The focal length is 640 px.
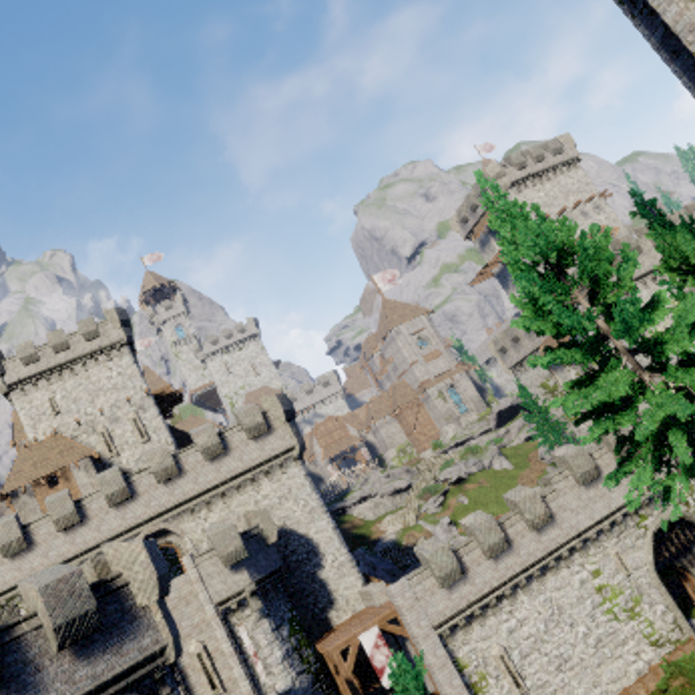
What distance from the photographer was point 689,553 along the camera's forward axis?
131ft

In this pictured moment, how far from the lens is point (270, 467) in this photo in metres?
39.5

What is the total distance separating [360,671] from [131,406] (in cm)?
2709

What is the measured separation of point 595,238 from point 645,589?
1019 inches

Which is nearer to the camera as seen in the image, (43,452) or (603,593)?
(603,593)

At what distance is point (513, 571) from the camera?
3392cm

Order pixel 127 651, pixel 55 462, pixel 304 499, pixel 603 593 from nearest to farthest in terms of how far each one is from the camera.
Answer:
1. pixel 127 651
2. pixel 603 593
3. pixel 304 499
4. pixel 55 462

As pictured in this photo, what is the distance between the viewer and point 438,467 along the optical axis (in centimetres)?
7751

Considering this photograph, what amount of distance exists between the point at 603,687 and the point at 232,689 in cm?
1871

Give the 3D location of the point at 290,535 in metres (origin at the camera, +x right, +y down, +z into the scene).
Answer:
(-3.60, 11.36, 38.23)

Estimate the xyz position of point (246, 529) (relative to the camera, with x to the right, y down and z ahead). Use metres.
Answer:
(-6.19, 10.90, 37.73)

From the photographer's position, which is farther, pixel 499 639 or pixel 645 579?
pixel 645 579

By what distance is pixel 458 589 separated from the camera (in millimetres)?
32898

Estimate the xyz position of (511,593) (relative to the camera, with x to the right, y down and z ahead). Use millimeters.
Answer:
(8255, 12751, 33637)

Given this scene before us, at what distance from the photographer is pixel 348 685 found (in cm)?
3092

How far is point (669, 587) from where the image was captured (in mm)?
44426

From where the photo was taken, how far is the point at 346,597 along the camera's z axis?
37689 mm

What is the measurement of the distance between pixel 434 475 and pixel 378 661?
40.9 meters

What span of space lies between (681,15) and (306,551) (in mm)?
32359

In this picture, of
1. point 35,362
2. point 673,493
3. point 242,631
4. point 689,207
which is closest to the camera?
point 673,493

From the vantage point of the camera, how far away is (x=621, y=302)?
53.3 ft

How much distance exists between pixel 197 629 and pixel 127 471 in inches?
799

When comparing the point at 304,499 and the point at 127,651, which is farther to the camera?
the point at 304,499
